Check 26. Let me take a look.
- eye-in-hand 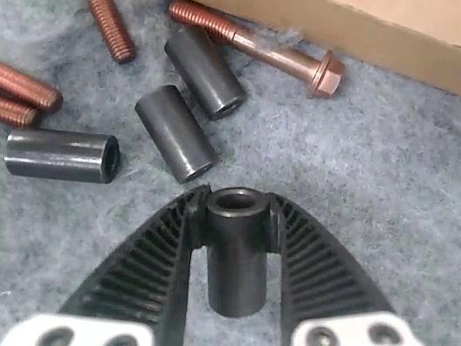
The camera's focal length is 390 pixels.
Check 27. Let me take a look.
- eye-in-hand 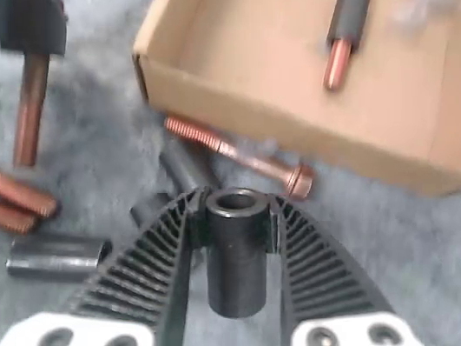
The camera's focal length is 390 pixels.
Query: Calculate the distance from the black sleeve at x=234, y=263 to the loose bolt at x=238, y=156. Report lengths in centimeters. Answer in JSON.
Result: {"result_cm": 7.1}
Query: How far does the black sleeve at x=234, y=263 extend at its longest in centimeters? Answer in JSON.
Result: {"result_cm": 4.0}
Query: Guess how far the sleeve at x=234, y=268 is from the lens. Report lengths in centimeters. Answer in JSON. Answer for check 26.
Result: {"result_cm": 11.6}
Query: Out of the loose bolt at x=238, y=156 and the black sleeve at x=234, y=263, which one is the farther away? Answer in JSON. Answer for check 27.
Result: {"result": "loose bolt"}
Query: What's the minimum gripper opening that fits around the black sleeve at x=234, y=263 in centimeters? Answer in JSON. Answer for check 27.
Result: {"result_cm": 1.8}
